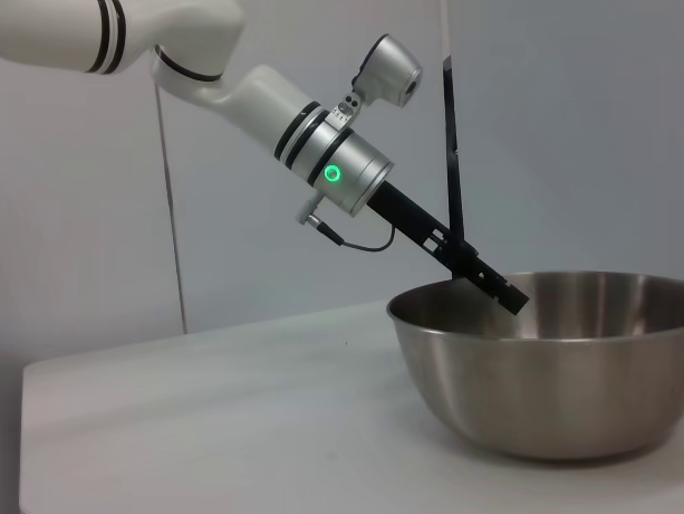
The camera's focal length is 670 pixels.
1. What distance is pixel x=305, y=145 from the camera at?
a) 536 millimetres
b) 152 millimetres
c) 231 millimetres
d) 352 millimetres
a)
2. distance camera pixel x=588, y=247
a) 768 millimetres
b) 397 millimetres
a)
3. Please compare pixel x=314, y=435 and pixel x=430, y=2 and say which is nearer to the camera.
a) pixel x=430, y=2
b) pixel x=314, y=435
b)
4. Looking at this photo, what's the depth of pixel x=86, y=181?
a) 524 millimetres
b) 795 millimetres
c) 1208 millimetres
b)
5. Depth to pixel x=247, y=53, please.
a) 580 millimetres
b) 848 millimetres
b)
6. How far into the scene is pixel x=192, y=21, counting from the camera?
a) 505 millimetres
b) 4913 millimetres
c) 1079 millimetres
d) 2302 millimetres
a)
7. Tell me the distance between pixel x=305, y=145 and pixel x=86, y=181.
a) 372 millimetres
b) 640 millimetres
a)
